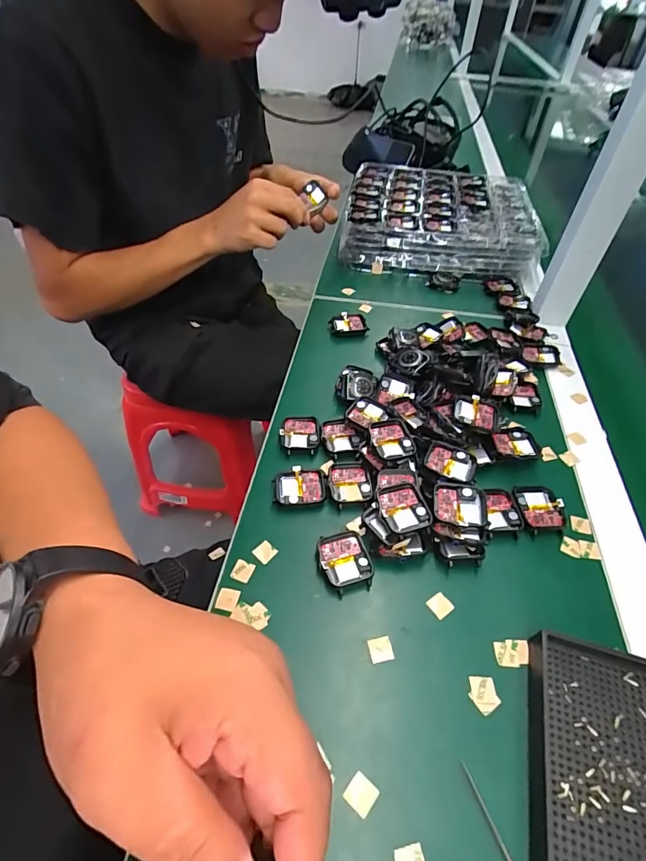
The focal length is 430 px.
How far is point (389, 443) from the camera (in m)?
0.391
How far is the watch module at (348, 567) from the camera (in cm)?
33.7
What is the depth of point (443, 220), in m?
0.667
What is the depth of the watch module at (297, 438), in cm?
42.3
